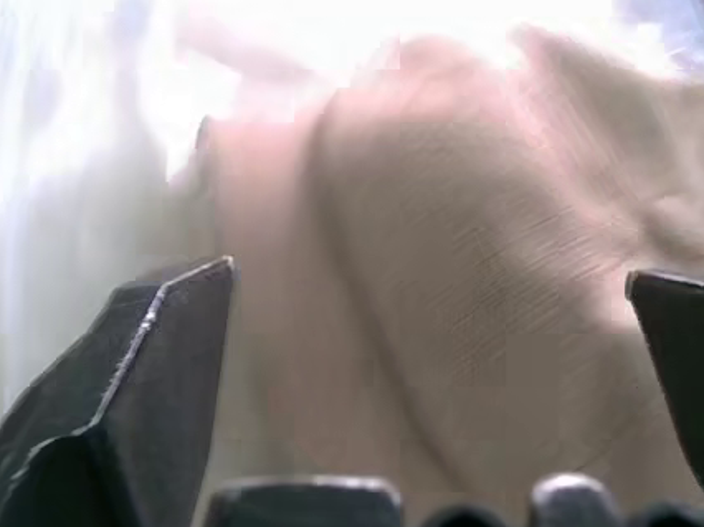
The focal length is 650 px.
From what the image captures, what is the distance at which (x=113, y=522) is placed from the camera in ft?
0.213

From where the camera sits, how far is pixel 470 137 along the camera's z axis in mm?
142

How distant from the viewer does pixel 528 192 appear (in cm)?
13.5

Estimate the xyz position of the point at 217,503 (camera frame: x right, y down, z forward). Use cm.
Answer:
(-1.1, 1.9, 5.4)

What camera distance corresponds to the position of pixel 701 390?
82mm

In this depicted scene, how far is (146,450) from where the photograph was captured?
0.221 ft

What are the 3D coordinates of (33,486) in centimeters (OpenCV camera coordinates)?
(-2.7, 1.9, 5.7)

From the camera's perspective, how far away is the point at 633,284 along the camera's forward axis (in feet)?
0.329

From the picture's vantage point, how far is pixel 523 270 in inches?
4.98

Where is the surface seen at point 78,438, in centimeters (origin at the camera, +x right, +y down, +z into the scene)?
(-2.4, 1.6, 5.9)

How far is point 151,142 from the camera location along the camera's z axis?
193mm

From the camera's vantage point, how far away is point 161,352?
0.237ft
